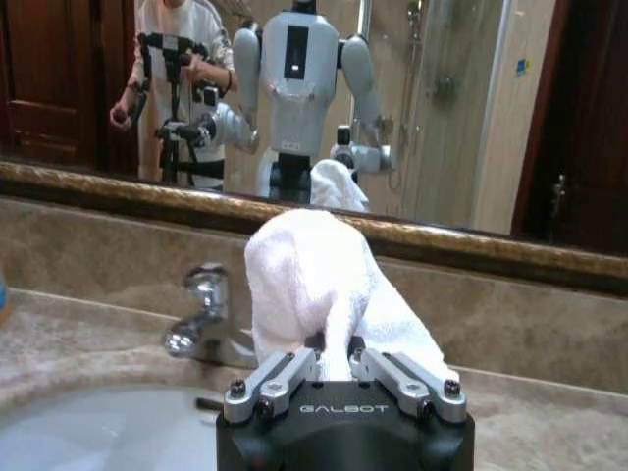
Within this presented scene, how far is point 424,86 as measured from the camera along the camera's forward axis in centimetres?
248.9

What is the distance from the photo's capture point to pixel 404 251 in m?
0.504

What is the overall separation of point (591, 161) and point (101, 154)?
2.512 meters

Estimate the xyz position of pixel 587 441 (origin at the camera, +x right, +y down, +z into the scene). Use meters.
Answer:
(0.371, 0.210, 0.434)

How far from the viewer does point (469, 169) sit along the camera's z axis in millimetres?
2086

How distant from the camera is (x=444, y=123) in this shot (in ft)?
8.063

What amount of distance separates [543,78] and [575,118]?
8.47 inches

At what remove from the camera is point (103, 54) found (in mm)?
1788

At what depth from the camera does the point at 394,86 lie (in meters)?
2.581

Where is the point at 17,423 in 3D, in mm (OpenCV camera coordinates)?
(-367, 171, 387)

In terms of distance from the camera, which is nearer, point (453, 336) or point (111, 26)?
point (453, 336)

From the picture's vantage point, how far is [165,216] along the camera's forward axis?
522 millimetres

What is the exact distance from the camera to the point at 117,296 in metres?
0.556

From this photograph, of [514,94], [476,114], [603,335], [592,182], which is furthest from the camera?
[476,114]

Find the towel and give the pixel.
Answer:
(314, 279)

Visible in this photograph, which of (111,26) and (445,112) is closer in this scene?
(111,26)

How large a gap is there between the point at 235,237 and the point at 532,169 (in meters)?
1.611

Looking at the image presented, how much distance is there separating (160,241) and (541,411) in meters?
0.631
